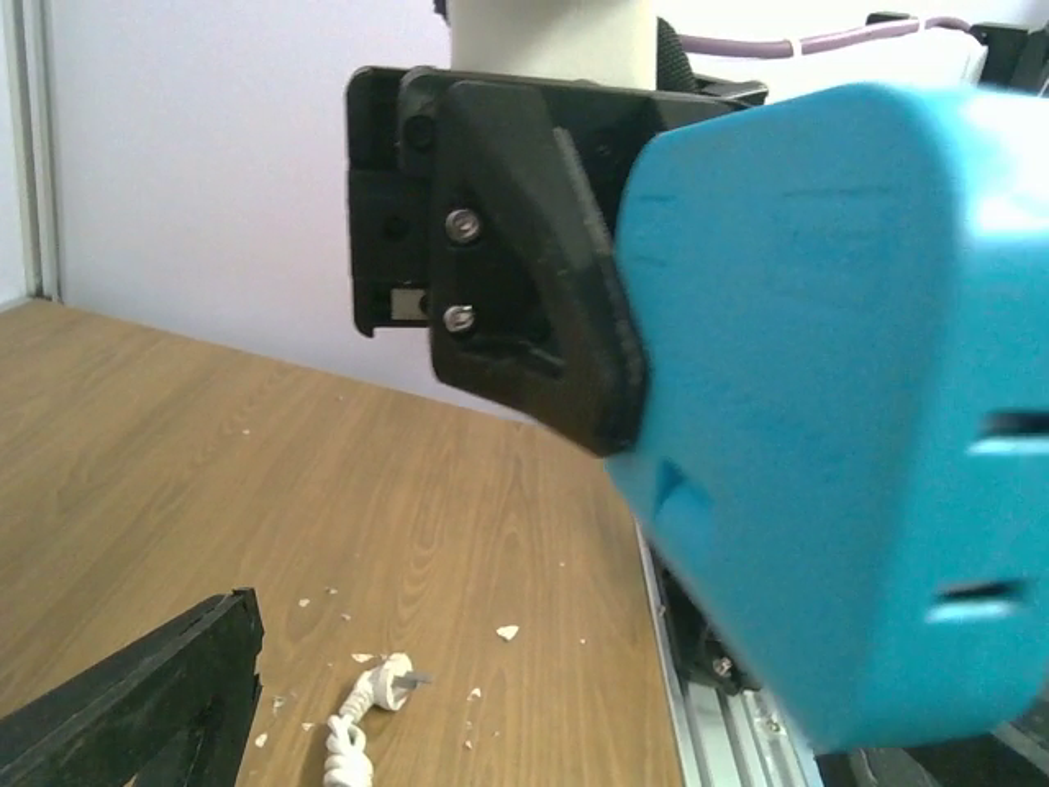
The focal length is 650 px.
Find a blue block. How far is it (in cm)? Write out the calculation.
Pixel: (831, 253)
Endpoints: (828, 90), (828, 750)
Span in pixels = 750 − 90 = 660 px
True span ≈ 5.6 cm
Distance = focal length × true span ÷ span in pixels = 650 × 5.6 ÷ 660 = 5.5 cm
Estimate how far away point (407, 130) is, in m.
0.132
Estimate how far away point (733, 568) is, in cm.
6.9
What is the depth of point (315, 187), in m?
0.724
